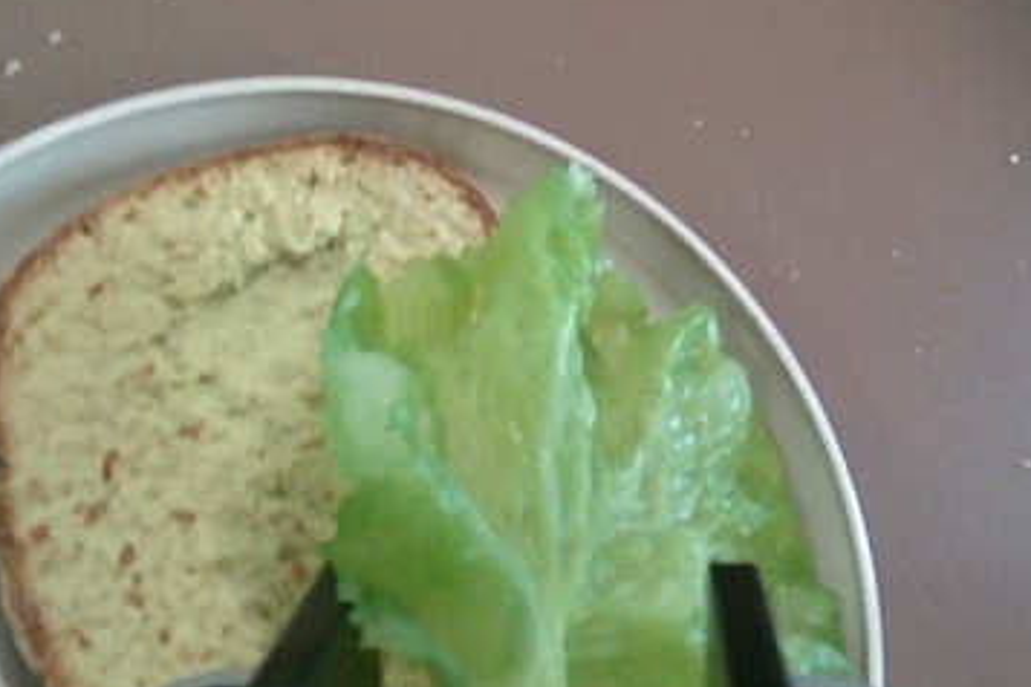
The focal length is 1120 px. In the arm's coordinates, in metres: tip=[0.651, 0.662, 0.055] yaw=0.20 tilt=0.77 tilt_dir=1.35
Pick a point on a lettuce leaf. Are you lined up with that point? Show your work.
Lettuce leaf: at (555, 587)
Going straight down, the gripper lands at: (549, 625)
Gap right in the picture ≈ -0.006 m
Gap up in the picture ≈ -0.001 m
Picture right, in the arm's axes = (cos(yaw), sin(yaw)) = (cos(0.20), sin(0.20)) = (0.980, 0.199)
Picture up, in the arm's axes = (-sin(yaw), cos(yaw)) = (-0.199, 0.980)
Move = gap right × picture right + gap up × picture up = -0.006 × (0.980, 0.199) + (-0.001) × (-0.199, 0.980) = (-0.006, -0.002) m
Goal = tip + move = (0.651, 0.662) + (-0.006, -0.002) = (0.645, 0.660) m
Length of the move = √((-0.006)² + (-0.002)²) = 0.006 m
Lined up (within 0.02 m)? 0.006 < 0.02, so yes
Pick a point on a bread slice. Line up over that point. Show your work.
Bread slice: at (166, 434)
Going straight down, the gripper lands at: (549, 625)
Gap right in the picture ≈ -0.059 m
Gap up in the picture ≈ 0.034 m
Picture right, in the arm's axes = (cos(yaw), sin(yaw)) = (cos(0.20), sin(0.20)) = (0.980, 0.199)
Picture up, in the arm's axes = (-sin(yaw), cos(yaw)) = (-0.199, 0.980)
Move = gap right × picture right + gap up × picture up = -0.059 × (0.980, 0.199) + 0.034 × (-0.199, 0.980) = (-0.065, 0.022) m
Goal = tip + move = (0.651, 0.662) + (-0.065, 0.022) = (0.586, 0.684) m
Length of the move = √((-0.065)² + 0.022²) = 0.069 m
Lined up before the move (within 0.02 m)? 0.069 ≥ 0.02, so no
